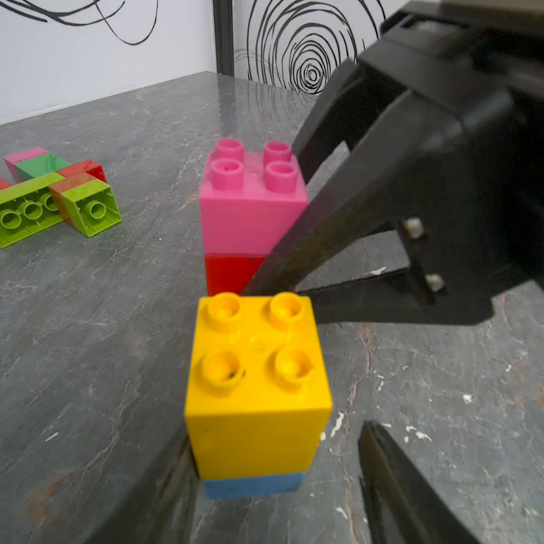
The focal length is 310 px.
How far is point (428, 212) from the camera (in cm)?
7.1
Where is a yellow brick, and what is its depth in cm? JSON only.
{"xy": [258, 409], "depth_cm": 6.8}
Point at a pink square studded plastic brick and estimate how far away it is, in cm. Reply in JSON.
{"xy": [252, 193], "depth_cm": 9.1}
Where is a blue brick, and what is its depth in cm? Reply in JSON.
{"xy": [285, 485], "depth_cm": 10.0}
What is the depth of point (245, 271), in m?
0.105
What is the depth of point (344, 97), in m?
0.106
